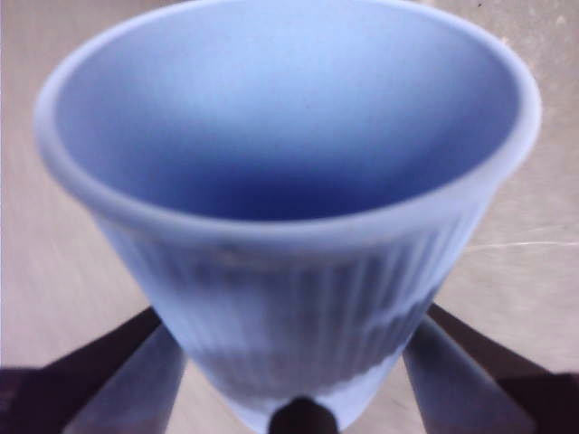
depth from camera for point (290, 338)
A rough figure will do. Use a full sentence.
Answer:
From the viewpoint of this photo, point (290, 338) is 7 cm away.
Which object has the greater depth, the ribbed light blue cup at pixel (290, 199) or point (454, 331)? Use a full sentence.
Answer:
Comparing how far the ribbed light blue cup at pixel (290, 199) and point (454, 331) are from the camera, the farther is the ribbed light blue cup at pixel (290, 199).
Quick one: point (275, 322) nearer the lens than point (398, 45)? Write 1 for yes and 0 for no.
Answer:
1
Please compare point (282, 361) and point (270, 85) and say which is nearer to the camera. Use a full sentence.
Answer:
Comparing how far point (282, 361) and point (270, 85) are from the camera, the nearer is point (282, 361).
How much distance separates the camera from point (498, 107)? A rough figure will do. Use a full sentence.
Answer:
Relative to the camera, point (498, 107) sits at a depth of 8 cm.
Based on this photo, what's the distance between the ribbed light blue cup at pixel (290, 199) and point (398, 45)? A rough figure will do. Use a full sentence.
Answer:
The real-world distance between the ribbed light blue cup at pixel (290, 199) and point (398, 45) is approximately 6 cm.
